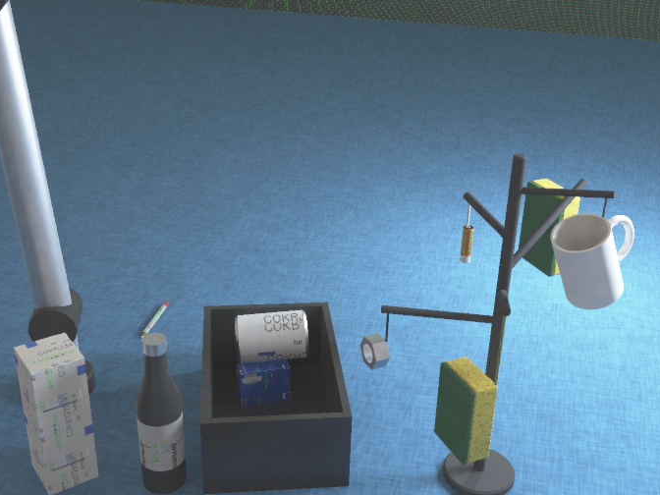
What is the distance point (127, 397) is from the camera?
1389mm

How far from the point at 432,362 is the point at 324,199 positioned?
70.2 cm

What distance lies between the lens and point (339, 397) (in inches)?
47.88

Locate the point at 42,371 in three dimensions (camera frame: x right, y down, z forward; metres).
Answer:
(-0.362, 0.157, 1.107)

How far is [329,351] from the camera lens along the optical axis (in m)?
1.328

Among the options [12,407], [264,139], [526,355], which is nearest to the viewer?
[12,407]

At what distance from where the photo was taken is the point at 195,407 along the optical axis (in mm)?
1371

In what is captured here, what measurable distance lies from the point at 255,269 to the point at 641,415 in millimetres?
783

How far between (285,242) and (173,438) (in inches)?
30.79

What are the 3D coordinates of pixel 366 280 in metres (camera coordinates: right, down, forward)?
(0.073, 0.065, 1.750)

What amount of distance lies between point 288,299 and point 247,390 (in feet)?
1.132

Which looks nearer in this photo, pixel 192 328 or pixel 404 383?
pixel 404 383

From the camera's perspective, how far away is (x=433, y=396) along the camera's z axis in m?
1.413

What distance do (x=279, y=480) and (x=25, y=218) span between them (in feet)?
1.673

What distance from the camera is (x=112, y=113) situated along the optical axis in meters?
2.629

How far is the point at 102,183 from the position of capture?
2154 millimetres

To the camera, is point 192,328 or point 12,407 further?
point 192,328

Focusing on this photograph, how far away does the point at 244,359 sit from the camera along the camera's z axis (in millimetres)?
1344

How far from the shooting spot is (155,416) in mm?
1139

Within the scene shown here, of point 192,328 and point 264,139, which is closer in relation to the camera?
point 192,328

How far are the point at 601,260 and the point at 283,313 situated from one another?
53.6cm

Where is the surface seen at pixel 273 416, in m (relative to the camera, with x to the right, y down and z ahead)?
(-0.075, 0.224, 1.162)

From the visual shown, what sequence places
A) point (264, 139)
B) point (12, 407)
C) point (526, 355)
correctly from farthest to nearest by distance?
point (264, 139) → point (526, 355) → point (12, 407)
